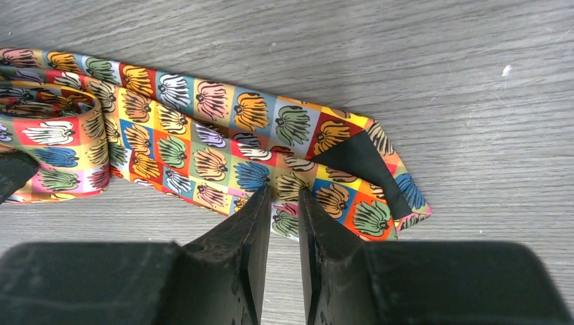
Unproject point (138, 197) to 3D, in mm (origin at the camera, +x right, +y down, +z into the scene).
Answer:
(-98, 22, 190)

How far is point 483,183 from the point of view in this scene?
130 mm

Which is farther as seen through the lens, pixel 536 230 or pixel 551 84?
pixel 536 230

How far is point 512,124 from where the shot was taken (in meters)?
0.12

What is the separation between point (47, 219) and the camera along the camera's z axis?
225 mm

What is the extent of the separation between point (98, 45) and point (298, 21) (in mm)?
110

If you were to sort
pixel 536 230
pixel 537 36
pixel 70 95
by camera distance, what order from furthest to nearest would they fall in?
pixel 70 95
pixel 536 230
pixel 537 36

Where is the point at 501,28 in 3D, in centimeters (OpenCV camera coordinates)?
(7.9, -5.0, 10.7)

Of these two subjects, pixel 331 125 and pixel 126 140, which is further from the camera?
pixel 126 140

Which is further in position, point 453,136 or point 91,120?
point 91,120

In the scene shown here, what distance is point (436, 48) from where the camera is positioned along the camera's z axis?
0.12 m

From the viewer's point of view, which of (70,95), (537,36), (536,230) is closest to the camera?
(537,36)

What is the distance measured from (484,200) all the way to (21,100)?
0.757 ft

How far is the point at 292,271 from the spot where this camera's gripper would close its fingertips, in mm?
58

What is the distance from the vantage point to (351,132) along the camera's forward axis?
0.429 feet

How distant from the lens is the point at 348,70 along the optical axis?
4.98 inches

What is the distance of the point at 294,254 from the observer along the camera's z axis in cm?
17.4

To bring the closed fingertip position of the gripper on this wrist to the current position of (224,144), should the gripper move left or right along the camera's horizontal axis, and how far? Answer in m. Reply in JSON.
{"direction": "left", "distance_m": 0.028}

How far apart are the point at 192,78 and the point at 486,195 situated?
148mm

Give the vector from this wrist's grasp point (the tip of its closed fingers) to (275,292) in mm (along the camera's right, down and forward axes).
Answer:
(-5, 67, 40)

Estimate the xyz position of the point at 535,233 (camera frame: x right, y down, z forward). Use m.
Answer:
(0.113, 0.032, 0.132)

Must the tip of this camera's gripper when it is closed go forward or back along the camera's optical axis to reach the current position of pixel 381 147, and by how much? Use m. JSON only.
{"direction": "back", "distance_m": 0.018}

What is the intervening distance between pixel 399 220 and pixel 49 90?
18.9 centimetres

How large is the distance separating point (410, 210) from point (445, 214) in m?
0.02

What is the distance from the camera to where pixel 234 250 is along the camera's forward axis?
71 millimetres

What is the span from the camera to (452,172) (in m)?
0.13

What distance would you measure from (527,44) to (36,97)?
8.76 inches
